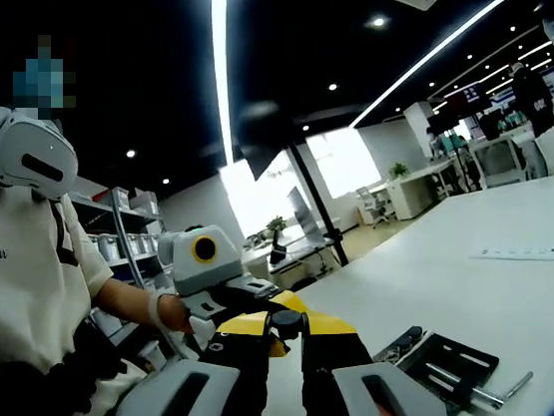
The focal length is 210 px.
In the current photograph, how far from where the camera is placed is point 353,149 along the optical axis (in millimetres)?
5461

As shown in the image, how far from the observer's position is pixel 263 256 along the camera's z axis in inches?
86.13

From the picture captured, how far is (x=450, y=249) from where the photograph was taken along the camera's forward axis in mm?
434

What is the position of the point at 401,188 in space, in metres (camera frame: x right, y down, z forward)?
(2.389, -0.398, 3.551)

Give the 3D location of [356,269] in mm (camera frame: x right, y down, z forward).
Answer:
(277, 214, 676)

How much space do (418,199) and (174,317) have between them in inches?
176.96

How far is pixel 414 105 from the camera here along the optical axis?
4.300m

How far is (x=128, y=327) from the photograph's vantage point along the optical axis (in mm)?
1114

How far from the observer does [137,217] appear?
2487mm

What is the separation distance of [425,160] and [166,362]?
24.680 ft

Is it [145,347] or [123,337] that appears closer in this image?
[123,337]

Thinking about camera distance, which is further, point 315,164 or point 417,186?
point 315,164

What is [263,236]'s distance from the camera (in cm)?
376.7

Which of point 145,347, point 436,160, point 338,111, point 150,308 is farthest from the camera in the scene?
point 338,111

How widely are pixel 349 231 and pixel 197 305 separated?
5.423 m

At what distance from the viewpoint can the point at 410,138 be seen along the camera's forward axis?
5.460 meters

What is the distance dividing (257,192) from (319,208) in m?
4.126
